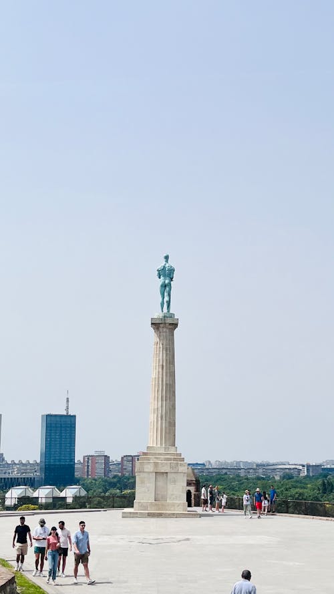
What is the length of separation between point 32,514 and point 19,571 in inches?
893

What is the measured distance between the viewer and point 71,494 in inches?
2216

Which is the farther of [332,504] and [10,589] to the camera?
[332,504]

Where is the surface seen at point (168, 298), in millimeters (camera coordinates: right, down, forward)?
(55, 73, 45500)

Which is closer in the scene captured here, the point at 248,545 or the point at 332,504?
the point at 248,545

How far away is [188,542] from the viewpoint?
28812mm

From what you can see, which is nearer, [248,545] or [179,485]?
[248,545]

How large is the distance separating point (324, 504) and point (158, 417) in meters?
9.53

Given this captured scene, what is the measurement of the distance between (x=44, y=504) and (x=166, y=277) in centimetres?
1459

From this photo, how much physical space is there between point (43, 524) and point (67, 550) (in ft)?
3.29

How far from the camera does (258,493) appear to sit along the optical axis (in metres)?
42.7

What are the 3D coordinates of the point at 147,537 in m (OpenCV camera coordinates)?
(-0.73, 8.91, 30.64)

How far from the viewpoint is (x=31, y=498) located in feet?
158

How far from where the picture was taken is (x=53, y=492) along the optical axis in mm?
58531

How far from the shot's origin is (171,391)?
44.2 m

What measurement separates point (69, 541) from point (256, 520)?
1963 cm

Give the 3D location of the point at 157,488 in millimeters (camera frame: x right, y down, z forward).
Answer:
(-499, 9838, 42594)

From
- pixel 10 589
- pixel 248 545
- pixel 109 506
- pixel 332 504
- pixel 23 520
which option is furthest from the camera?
pixel 109 506

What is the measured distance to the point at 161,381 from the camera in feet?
145

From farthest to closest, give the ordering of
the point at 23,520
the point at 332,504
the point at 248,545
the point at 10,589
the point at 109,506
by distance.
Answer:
the point at 109,506, the point at 332,504, the point at 248,545, the point at 23,520, the point at 10,589

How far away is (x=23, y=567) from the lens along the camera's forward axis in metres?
22.8

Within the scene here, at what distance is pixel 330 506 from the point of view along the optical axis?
4075cm

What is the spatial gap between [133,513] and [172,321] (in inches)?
401
